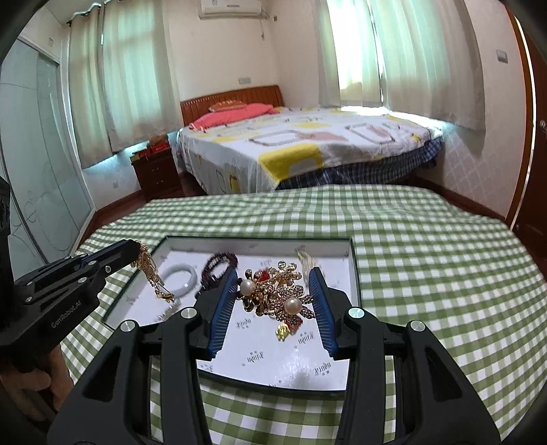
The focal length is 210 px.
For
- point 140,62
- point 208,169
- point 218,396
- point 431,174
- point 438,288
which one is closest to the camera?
point 218,396

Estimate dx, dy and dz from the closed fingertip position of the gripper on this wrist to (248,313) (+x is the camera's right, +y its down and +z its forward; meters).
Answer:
(-0.033, 0.080, 0.117)

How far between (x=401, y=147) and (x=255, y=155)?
2.570ft

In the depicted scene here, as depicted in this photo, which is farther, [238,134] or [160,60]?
[160,60]

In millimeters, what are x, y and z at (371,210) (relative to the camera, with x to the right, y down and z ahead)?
(205, -23, 410)

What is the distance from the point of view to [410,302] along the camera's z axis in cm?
21.5

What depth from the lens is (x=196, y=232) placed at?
42.8cm

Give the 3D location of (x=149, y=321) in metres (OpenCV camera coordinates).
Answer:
(-0.179, 0.145, 0.239)

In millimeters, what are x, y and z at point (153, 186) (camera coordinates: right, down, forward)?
(-1283, -367, 1968)

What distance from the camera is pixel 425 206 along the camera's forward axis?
0.404 m

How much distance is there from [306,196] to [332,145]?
292 millimetres

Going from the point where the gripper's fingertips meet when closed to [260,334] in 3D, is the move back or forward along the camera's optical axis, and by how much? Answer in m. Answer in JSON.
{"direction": "forward", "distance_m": 0.090}

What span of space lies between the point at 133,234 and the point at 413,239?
0.623 m

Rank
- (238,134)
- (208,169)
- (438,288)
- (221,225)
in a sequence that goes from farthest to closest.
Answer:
(208,169), (238,134), (221,225), (438,288)

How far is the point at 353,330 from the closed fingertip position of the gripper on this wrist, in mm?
68

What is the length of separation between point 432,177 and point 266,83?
2.391m

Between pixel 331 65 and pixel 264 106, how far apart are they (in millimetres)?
892

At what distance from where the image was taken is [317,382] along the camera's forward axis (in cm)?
16.1

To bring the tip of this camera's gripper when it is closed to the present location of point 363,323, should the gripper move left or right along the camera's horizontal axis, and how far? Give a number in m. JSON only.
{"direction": "right", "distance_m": 0.032}

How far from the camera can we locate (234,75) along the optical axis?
88.23 inches

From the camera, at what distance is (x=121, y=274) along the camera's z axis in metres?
0.334

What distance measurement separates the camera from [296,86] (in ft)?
7.454

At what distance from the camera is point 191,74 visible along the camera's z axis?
196.8cm

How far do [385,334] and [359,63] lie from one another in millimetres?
2009

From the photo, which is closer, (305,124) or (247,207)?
(247,207)

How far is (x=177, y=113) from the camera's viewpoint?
1.987 meters
